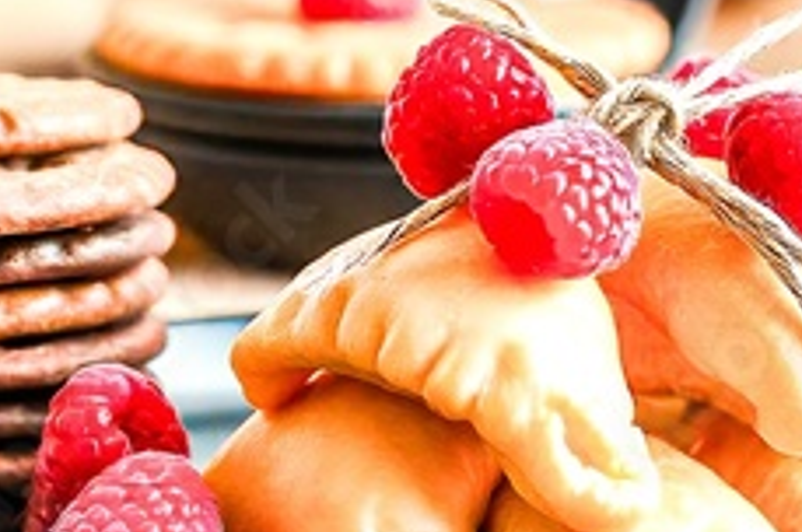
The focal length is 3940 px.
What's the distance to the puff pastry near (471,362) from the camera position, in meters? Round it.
0.44 m
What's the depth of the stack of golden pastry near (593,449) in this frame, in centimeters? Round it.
44 cm
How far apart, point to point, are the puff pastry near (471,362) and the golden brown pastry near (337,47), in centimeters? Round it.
21 cm
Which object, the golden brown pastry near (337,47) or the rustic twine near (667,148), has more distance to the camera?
the golden brown pastry
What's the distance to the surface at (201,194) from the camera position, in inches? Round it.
26 in
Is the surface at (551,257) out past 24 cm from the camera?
yes
